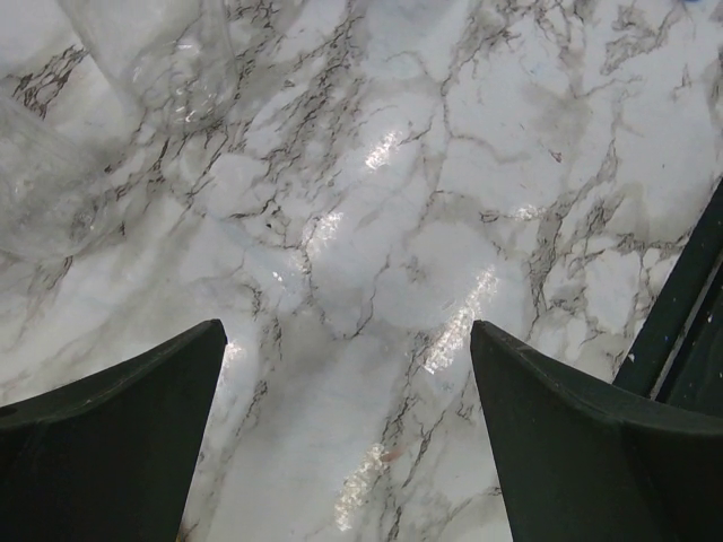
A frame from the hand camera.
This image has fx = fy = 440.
Let me check the distance from the spot at pixel (281, 26) to the spot at pixel (90, 247). Give it in centimeters. Just the number.
18.0
Let me check the distance from the spot at pixel (132, 194) to the spot at pixel (226, 385). Give it in centimeters. Just the number.
12.0
Let me check the distance from the spot at pixel (133, 496) to the spot at pixel (99, 358). Give it in centimeters. Just the number.
16.4
In terms of depth, which comes first from the camera: the spot at pixel (281, 26) or the spot at pixel (99, 358)?
spot at pixel (99, 358)
